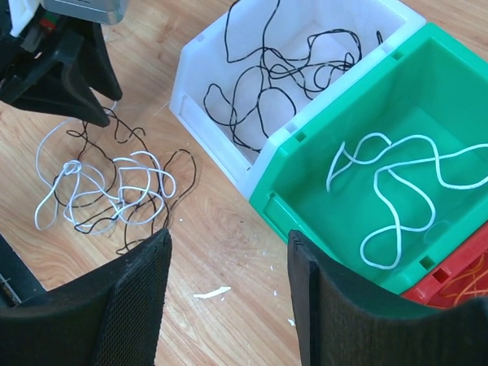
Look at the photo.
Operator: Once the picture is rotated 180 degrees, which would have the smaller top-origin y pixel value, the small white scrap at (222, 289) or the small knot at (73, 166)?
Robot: The small white scrap
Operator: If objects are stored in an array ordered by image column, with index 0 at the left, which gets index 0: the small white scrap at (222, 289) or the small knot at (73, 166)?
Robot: The small knot
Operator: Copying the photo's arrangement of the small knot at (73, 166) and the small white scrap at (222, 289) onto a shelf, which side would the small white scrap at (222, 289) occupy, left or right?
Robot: Right
